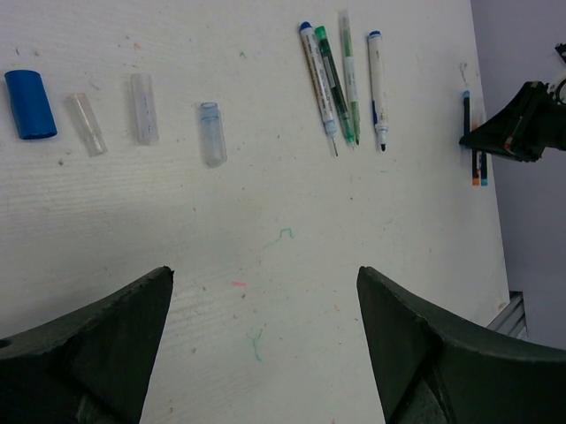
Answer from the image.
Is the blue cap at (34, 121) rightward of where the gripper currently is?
no
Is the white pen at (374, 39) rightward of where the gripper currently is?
yes
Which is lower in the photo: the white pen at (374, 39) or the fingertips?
The fingertips are lower in the photo.
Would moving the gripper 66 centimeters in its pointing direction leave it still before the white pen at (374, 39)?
no
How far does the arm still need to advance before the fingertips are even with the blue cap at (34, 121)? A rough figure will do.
I'd say 0.07 meters.
